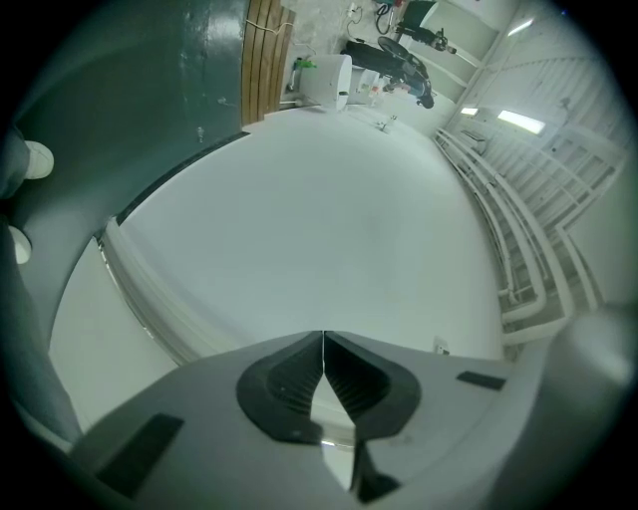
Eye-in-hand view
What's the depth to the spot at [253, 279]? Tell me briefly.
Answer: Along the camera's viewing axis, the spot at [253, 279] is 0.430 meters out.
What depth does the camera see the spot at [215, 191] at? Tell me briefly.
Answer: From the lens, the spot at [215, 191] is about 0.545 meters away.
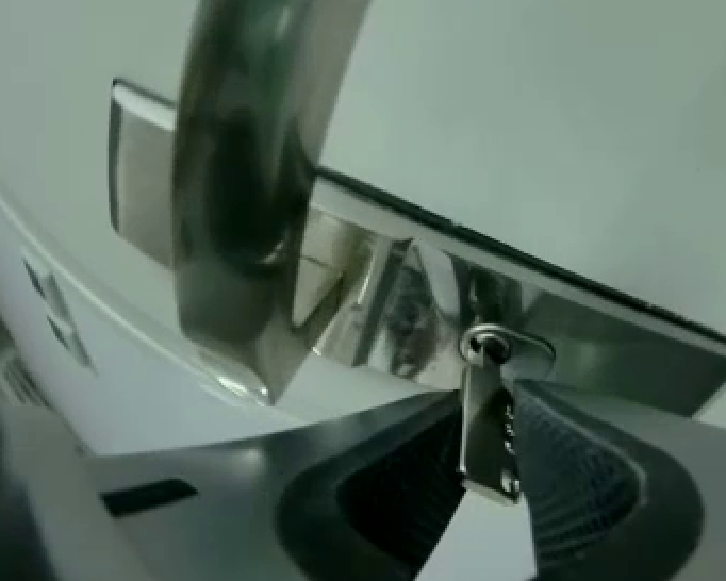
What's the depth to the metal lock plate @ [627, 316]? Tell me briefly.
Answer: Along the camera's viewing axis, the metal lock plate @ [627, 316] is 0.097 meters out.
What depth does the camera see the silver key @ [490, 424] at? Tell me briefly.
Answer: From the lens, the silver key @ [490, 424] is about 0.106 meters away.
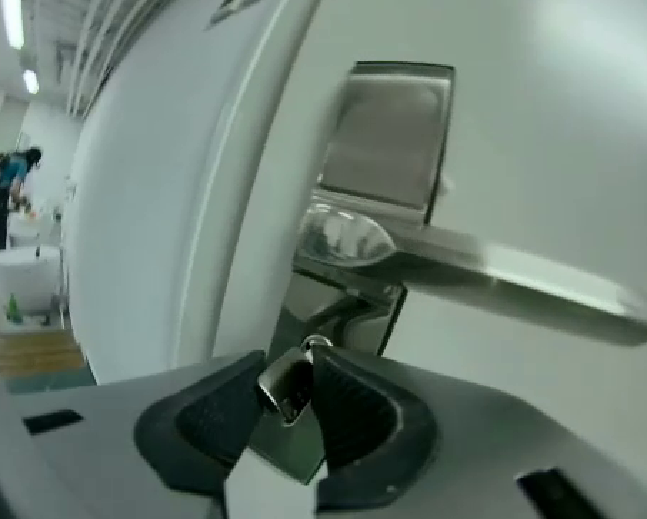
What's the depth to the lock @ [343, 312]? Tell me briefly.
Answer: Along the camera's viewing axis, the lock @ [343, 312] is 0.129 meters out.
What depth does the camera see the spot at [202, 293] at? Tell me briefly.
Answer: From the lens, the spot at [202, 293] is about 0.243 meters away.
